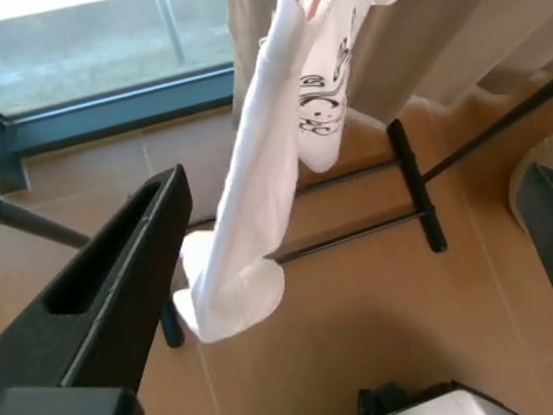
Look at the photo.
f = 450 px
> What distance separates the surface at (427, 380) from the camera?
about 115.5 centimetres
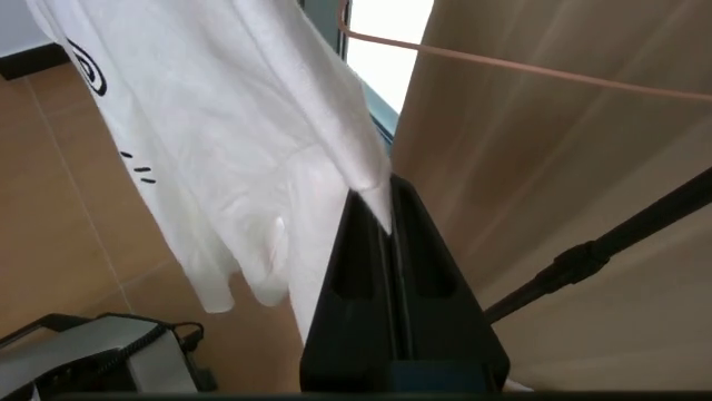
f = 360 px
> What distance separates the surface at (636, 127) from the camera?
about 45.4 centimetres
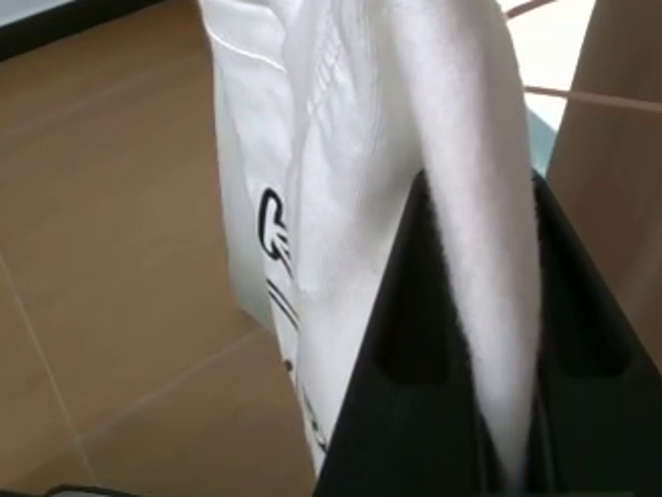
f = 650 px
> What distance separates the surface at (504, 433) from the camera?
about 8.0 centimetres
